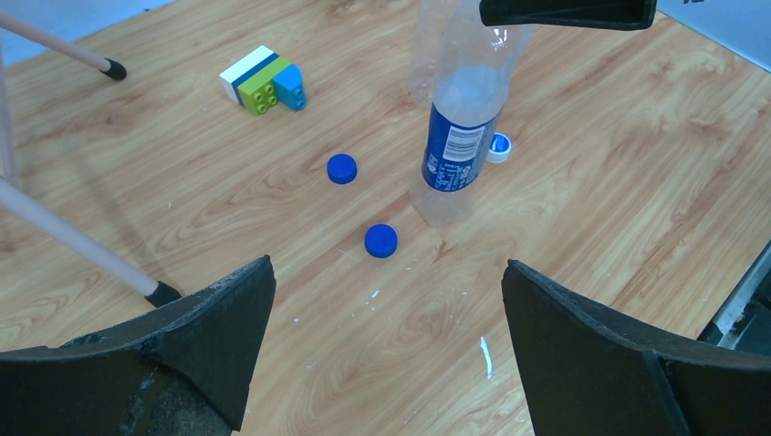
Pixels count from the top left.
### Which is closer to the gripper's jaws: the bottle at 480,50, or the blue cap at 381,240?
the bottle

